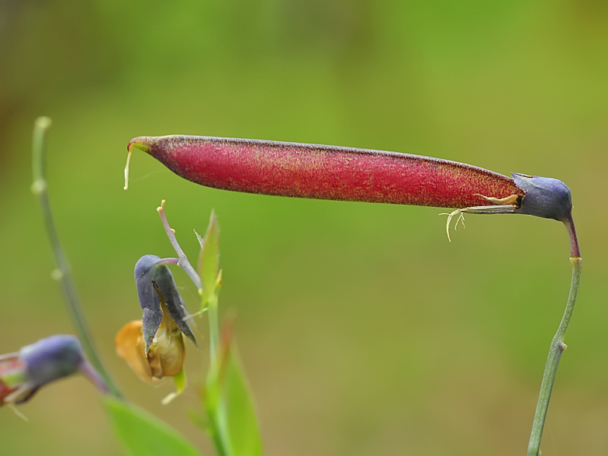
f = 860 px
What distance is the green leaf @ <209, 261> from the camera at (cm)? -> 8.9 cm.
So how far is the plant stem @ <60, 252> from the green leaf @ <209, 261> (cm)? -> 1.5 cm.
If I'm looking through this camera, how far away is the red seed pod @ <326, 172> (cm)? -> 9.5 cm.
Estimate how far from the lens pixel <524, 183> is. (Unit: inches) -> 3.7 in.
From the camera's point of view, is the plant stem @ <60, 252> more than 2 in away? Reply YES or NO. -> YES.
